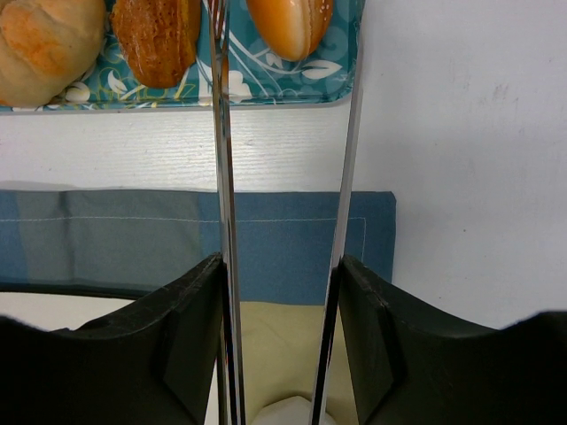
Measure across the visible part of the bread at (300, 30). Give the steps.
Physical size ≈ 4.1 cm
Endpoints: (258, 30), (326, 30)
Size in the image = 326 - 258 = 68 px
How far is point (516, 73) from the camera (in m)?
0.225
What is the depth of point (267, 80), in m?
0.236
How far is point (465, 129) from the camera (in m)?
0.232
